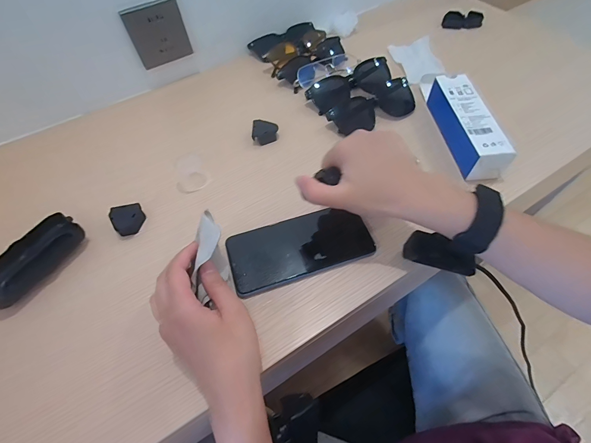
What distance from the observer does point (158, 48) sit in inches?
19.17

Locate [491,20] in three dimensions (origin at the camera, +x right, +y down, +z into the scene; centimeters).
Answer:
(39.3, -40.2, 61.0)

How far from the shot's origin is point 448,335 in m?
0.529

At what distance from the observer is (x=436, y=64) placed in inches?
20.55

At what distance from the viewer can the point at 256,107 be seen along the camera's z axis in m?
0.507

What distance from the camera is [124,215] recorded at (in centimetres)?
36.6

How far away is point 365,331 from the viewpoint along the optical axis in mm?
985

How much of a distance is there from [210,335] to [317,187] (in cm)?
15.7

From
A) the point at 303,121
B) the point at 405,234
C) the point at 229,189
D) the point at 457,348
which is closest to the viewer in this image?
the point at 405,234

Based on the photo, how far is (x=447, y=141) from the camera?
1.422ft

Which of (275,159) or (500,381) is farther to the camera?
(500,381)

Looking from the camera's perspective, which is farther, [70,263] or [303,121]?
[303,121]

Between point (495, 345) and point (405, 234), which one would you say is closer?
point (405, 234)

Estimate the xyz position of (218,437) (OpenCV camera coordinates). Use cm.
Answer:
(-6.3, 17.5, 24.7)

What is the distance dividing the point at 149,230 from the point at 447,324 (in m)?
0.504

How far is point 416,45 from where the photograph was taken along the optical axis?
22.10 inches

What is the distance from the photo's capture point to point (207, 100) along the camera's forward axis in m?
0.583

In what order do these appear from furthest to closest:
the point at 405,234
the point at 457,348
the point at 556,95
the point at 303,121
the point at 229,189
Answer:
the point at 556,95, the point at 457,348, the point at 303,121, the point at 229,189, the point at 405,234

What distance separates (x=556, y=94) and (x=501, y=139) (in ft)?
1.099

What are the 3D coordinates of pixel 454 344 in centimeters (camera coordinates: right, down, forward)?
(27.1, 21.0, 51.7)

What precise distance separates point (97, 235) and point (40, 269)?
0.216ft

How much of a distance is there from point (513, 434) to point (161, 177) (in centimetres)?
57.4

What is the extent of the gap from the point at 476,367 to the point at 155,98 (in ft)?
2.414
